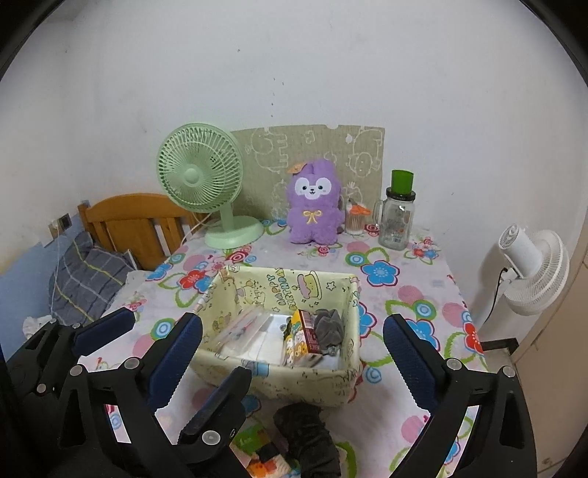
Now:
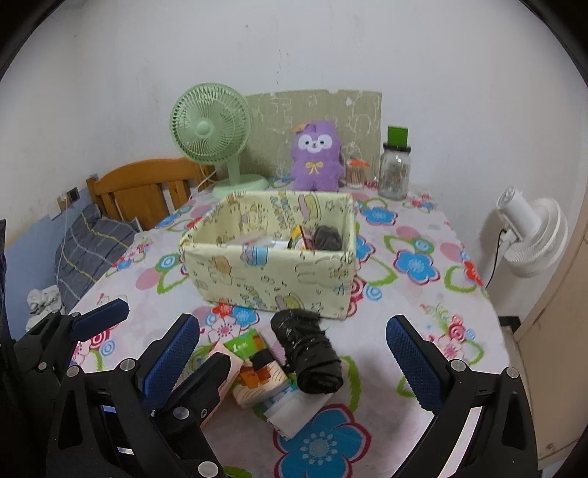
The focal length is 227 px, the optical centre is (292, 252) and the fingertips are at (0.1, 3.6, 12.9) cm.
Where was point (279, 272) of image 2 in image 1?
[280, 382]
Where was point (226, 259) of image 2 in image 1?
[226, 369]
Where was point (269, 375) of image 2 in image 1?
[275, 467]
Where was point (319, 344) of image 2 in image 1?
[320, 442]
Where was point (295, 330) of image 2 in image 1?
[298, 430]
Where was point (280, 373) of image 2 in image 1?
[285, 466]
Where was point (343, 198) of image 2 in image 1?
[346, 278]
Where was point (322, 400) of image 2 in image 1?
out of view
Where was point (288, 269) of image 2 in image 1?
[290, 382]
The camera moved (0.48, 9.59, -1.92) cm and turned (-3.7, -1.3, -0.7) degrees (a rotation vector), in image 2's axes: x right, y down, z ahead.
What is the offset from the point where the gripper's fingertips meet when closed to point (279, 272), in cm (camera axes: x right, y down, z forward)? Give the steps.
Same point in image 1: (280, 382)
Lens distortion: too large to triangulate
Estimated depth ≈ 22.5 cm
Right of the camera = (x - centre x) * depth / focal length = (279 - 292) * 22.5 / 227 = -1.3 cm
Down from the camera = (y - centre y) * depth / focal length = (272 - 252) * 22.5 / 227 = 2.0 cm
Offset = (right, down, depth) - fingertips = (-1.3, 2.0, 22.5) - (0.1, 3.6, 12.9) = (-1.4, -1.6, 9.6) cm
Between the fingers? no
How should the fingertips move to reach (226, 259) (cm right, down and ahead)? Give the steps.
Same point in image 1: (226, 369)
Lens distortion: too large to triangulate
Estimated depth ≈ 22.7 cm
Right of the camera = (x - centre x) * depth / focal length = (226 - 292) * 22.7 / 227 = -6.6 cm
Down from the camera = (y - centre y) * depth / focal length = (259 - 252) * 22.7 / 227 = 0.7 cm
Offset = (right, down, depth) - fingertips = (-6.6, 0.7, 22.7) - (0.1, 3.6, 12.9) = (-6.7, -2.9, 9.8) cm
Between the fingers? no
